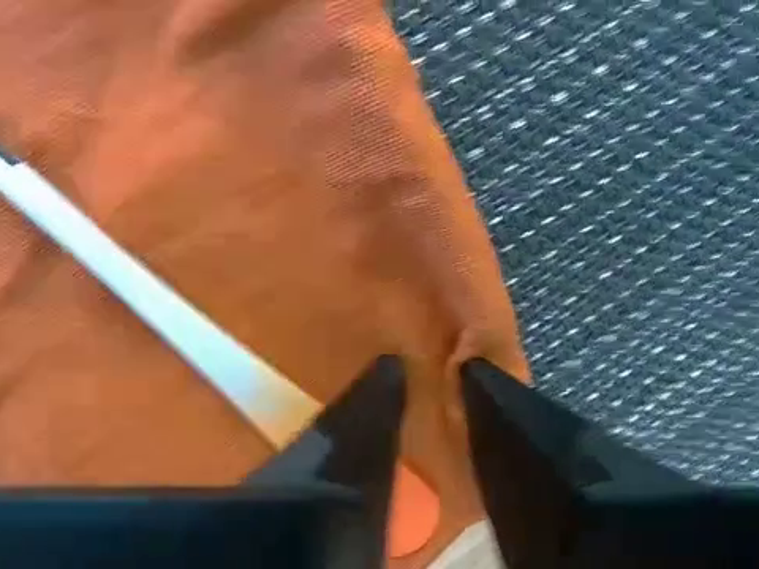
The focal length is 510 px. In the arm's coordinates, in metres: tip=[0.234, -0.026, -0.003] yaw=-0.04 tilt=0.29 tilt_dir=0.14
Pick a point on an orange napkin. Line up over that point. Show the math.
Orange napkin: at (234, 206)
Spot straight below the gripper: (409, 357)
Error right in the image ≈ -0.037 m
Error up in the image ≈ 0.038 m
Image right, in the arm's axes = (cos(yaw), sin(yaw)) = (cos(-0.04), sin(-0.04)) = (0.999, -0.040)
Image up, in the arm's axes = (-sin(yaw), cos(yaw)) = (0.040, 0.999)
Move = error right * image right + error up * image up = -0.037 * (0.999, -0.040) + 0.038 * (0.040, 0.999) = (-0.035, 0.039) m
New position = tip + move = (0.234, -0.026) + (-0.035, 0.039) = (0.199, 0.013) m
Distance to move = sqrt((-0.035)^2 + 0.039^2) = 0.052 m
Lined up already (within 0.02 m)? 0.052 >= 0.02, so no
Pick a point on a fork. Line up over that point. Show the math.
Fork: at (108, 277)
Spot straight below the gripper: (409, 357)
Error right in the image ≈ -0.061 m
Error up in the image ≈ 0.025 m
Image right, in the arm's axes = (cos(yaw), sin(yaw)) = (cos(-0.04), sin(-0.04)) = (0.999, -0.040)
Image up, in the arm's axes = (-sin(yaw), cos(yaw)) = (0.040, 0.999)
Move = error right * image right + error up * image up = -0.061 * (0.999, -0.040) + 0.025 * (0.040, 0.999) = (-0.060, 0.027) m
New position = tip + move = (0.234, -0.026) + (-0.060, 0.027) = (0.174, 0.001) m
Distance to move = sqrt((-0.060)^2 + 0.027^2) = 0.066 m
Lined up already (within 0.02 m)? 0.066 >= 0.02, so no
